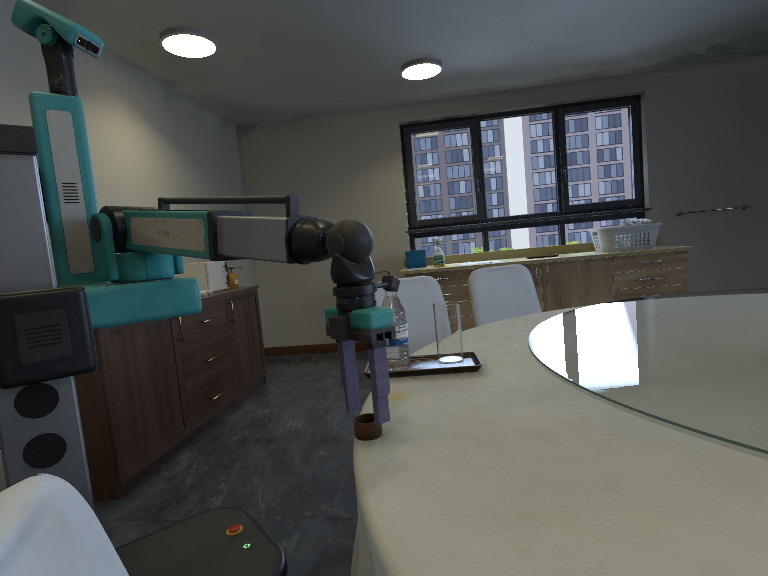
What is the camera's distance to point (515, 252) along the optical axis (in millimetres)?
4418

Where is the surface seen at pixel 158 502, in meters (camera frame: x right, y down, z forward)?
(-1.033, 0.983, 2.012)

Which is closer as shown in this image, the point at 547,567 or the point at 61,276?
the point at 547,567

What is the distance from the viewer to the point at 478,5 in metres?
2.71

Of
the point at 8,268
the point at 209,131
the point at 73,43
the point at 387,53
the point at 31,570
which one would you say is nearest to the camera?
the point at 31,570

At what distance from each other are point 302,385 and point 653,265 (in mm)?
3141

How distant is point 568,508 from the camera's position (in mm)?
474

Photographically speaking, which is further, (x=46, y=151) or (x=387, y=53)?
(x=387, y=53)

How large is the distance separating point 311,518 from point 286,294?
3.21 metres

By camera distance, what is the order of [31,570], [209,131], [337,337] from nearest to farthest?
[31,570]
[337,337]
[209,131]

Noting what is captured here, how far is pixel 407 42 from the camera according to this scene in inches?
122.75

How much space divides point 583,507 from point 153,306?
0.93 m

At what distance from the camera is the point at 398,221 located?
4.55 metres

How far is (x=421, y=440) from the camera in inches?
26.51

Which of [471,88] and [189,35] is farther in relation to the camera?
[471,88]

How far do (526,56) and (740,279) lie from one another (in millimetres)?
2962

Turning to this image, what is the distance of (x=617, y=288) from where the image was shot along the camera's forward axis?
3.80 m

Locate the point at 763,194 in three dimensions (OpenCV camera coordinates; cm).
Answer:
(355.6, -87.6, 411.5)

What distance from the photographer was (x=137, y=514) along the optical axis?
192.8cm

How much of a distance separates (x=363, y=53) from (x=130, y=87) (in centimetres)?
165.2

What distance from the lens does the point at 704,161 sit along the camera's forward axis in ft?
13.61

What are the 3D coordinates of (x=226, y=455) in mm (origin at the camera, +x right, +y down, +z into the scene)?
(-875, 931, 2440)

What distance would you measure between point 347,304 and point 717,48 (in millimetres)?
4708
